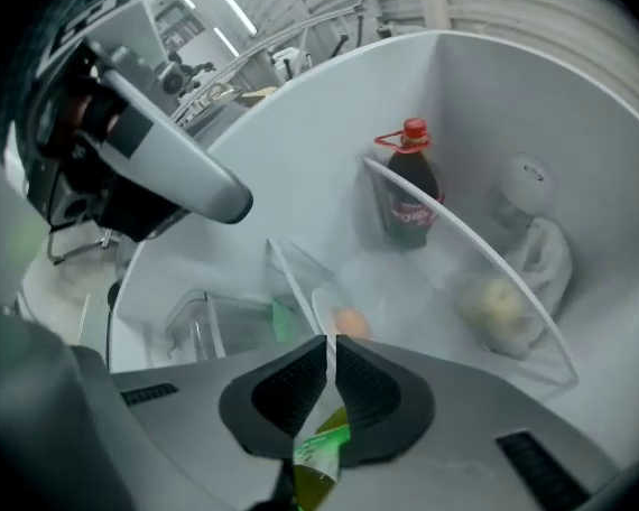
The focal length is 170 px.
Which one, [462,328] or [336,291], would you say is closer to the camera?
[462,328]

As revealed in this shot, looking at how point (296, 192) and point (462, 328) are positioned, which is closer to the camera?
point (296, 192)

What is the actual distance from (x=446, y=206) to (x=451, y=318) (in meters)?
0.290

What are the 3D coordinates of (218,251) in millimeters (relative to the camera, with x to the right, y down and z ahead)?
(-155, -6, 241)

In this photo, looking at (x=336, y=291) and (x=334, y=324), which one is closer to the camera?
(x=334, y=324)

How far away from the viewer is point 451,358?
285 mm

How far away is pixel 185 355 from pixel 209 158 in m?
0.314

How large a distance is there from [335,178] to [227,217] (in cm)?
21.1

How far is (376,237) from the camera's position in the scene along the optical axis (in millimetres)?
437

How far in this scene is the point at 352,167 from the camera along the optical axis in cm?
24.5

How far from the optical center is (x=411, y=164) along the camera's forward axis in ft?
0.651

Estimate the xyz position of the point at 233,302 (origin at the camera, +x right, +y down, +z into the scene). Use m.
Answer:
(-0.183, 0.098, 0.336)

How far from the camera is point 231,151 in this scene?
157 mm

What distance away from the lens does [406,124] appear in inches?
6.55

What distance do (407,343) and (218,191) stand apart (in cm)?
44.4

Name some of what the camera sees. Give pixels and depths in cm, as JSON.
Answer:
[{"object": "egg", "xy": [351, 324], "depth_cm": 21.3}]

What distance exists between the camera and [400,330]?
14.32 inches

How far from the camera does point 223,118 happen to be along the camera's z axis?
41.9 centimetres
